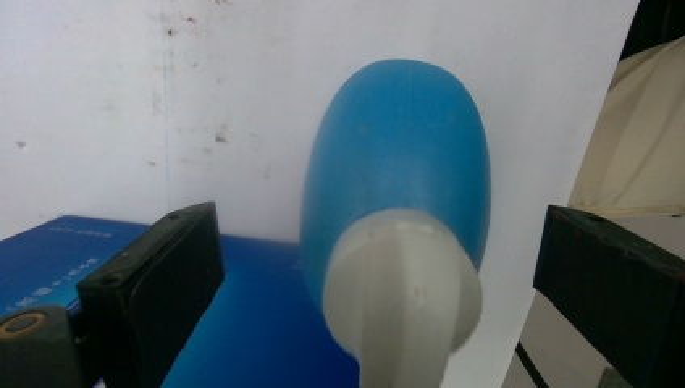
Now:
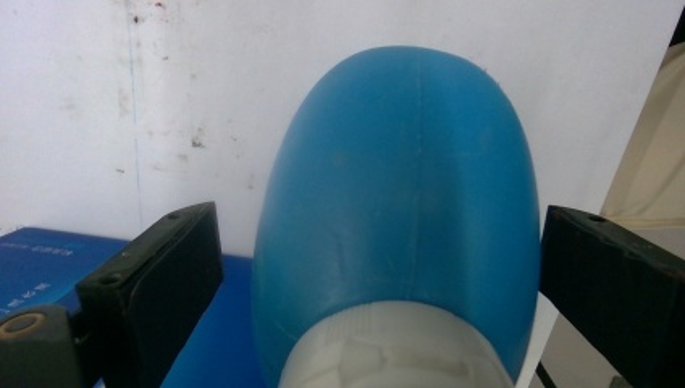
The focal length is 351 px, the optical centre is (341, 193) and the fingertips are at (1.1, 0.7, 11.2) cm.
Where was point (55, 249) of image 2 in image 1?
[96, 232]
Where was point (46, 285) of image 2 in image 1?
[95, 259]
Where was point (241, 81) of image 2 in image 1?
[260, 84]
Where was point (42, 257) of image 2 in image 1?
[87, 238]
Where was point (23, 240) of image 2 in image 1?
[67, 225]
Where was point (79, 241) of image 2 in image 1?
[115, 226]
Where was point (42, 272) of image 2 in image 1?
[90, 250]
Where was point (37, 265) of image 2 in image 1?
[84, 245]
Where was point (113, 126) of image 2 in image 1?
[147, 124]
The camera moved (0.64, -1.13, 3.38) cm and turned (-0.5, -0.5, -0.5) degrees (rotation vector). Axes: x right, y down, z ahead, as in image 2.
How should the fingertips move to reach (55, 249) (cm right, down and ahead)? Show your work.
In image 1: (96, 232)
Lens distortion: small
Corrected for the turn = (96, 232) rotated by (0.5, 0.5, 0.5) degrees = (100, 227)
Disparity in x = 100 − 55 = 45 px
Pixels from centre = 100 − 341 = -241 px
Depth = (focal length × move right − pixels from centre × move ahead) ÷ disparity = (351 × 0.64 − (-241) × 3.38) ÷ 45 = (224.64 − (-814.58)) ÷ 45 = 1039.22 ÷ 45 = 23.1 cm
Right of the camera ≈ -19.0 cm
Down from the camera ≈ 3.7 cm
From the fingertips = (right, down, depth) − fingertips = (-19.0, 3.7, 23.1) − (1.1, 0.7, 11.2) = (-20.1, 3.0, 11.9) cm
Between the fingers? no
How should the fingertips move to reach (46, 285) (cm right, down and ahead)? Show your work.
In image 1: (95, 259)
Lens distortion: small
Corrected for the turn = (95, 259) rotated by (0.5, 0.5, 0.5) degrees = (99, 253)
Disparity in x = 99 − 46 = 53 px
Pixels from centre = 99 − 341 = -242 px
Depth = (focal length × move right − pixels from centre × move ahead) ÷ disparity = (351 × 0.64 − (-242) × 3.38) ÷ 53 = (224.64 − (-817.96)) ÷ 53 = 1042.6 ÷ 53 = 19.7 cm
Right of the camera ≈ -16.8 cm
Down from the camera ≈ 5.2 cm
From the fingertips = (right, down, depth) − fingertips = (-16.8, 5.2, 19.7) − (1.1, 0.7, 11.2) = (-17.9, 4.5, 8.5) cm
Between the fingers? no
